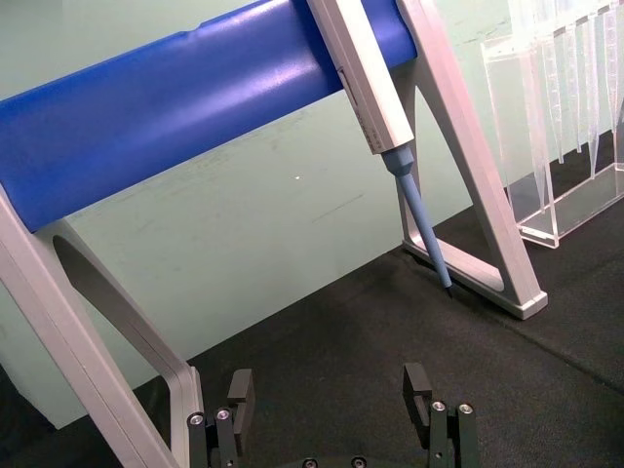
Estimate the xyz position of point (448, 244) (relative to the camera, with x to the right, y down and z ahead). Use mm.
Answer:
(138, 16, 390)

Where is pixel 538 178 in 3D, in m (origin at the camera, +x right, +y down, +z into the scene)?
(0.201, -0.044, 0.340)

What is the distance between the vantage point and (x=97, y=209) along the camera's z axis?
2.019 ft

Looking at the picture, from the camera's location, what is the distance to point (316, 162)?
717 millimetres

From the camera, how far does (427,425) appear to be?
0.487 feet

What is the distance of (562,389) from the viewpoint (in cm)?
24.0

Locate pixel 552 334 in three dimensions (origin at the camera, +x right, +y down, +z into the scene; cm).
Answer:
(17.3, 7.7, 27.5)

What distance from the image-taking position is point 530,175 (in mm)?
347

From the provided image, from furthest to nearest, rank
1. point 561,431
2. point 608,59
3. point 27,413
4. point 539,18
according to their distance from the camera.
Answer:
1. point 27,413
2. point 608,59
3. point 539,18
4. point 561,431

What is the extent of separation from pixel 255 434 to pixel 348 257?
1.732ft

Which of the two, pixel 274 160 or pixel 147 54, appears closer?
pixel 147 54

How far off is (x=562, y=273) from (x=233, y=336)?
12.99 inches

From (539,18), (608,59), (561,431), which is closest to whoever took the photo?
(561,431)

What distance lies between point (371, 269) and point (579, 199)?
0.718 feet

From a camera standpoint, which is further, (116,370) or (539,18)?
(539,18)

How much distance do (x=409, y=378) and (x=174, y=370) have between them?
0.893ft

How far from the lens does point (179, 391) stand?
1.190 feet

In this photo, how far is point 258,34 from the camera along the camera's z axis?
0.237m

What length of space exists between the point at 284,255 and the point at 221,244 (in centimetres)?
12.4

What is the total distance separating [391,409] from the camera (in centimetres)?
27.3

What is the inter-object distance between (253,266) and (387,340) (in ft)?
1.446

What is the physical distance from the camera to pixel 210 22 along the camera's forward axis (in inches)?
9.24

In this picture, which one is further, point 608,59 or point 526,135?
point 608,59
